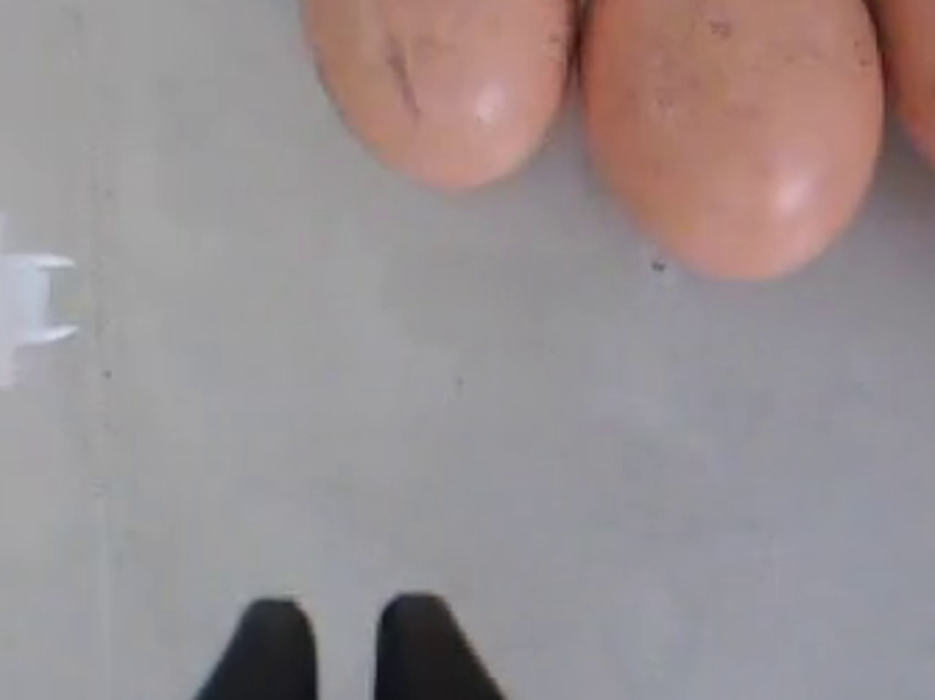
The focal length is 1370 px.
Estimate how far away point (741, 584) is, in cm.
24.0
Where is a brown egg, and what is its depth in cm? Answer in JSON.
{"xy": [729, 37], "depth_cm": 19.0}
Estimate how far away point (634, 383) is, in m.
0.24
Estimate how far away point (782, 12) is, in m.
0.19
